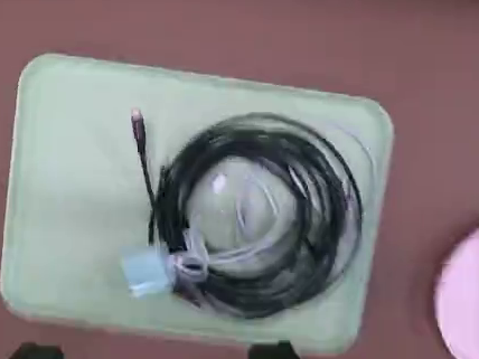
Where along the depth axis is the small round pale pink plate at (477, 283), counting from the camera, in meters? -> Roughly 0.458 m from the viewpoint.
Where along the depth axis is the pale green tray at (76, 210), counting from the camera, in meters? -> Roughly 0.447 m from the viewpoint.
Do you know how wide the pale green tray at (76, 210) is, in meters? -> Probably around 0.272 m.
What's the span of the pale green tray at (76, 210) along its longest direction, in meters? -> About 0.384 m, I think.
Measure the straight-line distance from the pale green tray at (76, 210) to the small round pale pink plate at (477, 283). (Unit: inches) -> About 17.0 in, straight-line.
